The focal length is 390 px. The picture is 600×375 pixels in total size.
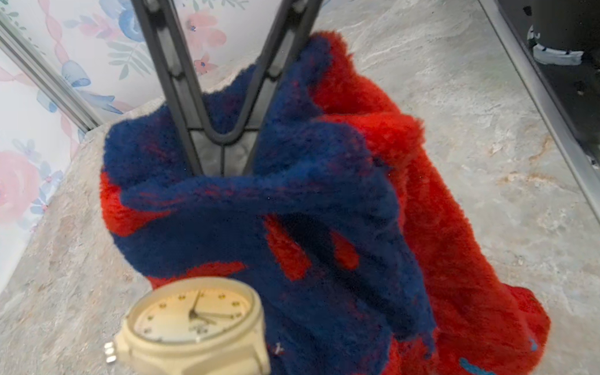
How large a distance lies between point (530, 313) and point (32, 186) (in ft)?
2.409

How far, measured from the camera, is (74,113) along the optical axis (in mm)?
739

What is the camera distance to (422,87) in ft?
1.366

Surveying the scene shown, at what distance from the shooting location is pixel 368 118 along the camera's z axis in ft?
0.356

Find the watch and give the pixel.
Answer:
(194,332)

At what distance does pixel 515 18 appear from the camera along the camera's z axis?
409 mm

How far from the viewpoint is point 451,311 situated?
19.1 cm

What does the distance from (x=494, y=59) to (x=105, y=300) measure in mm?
458

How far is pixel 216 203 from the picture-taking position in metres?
0.094

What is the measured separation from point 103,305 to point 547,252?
40.6 cm

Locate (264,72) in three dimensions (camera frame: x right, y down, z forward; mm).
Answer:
(-10, -28, 100)

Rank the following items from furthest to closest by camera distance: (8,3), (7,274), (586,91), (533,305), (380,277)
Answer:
1. (8,3)
2. (7,274)
3. (586,91)
4. (533,305)
5. (380,277)

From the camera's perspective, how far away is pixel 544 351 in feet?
0.823

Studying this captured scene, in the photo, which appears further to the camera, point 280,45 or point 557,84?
point 557,84

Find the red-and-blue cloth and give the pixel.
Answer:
(327, 225)

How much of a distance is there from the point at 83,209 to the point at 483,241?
0.527 meters

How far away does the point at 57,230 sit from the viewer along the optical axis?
1.812ft

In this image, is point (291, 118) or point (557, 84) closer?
point (291, 118)

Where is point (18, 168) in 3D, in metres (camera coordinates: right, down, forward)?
(-0.512, -0.032, 0.615)
